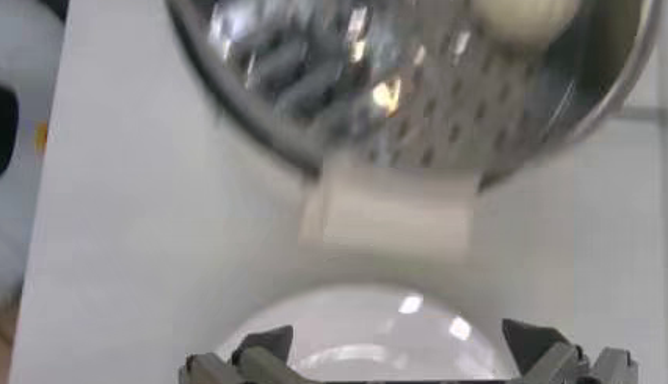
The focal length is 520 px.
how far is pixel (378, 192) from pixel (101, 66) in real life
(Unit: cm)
31.6 cm

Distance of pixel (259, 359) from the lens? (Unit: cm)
17.1 cm

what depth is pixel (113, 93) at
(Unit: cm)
46.1 cm

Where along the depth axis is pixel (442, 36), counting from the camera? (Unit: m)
0.345 m

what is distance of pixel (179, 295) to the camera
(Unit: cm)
43.5 cm

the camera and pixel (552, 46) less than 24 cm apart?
No

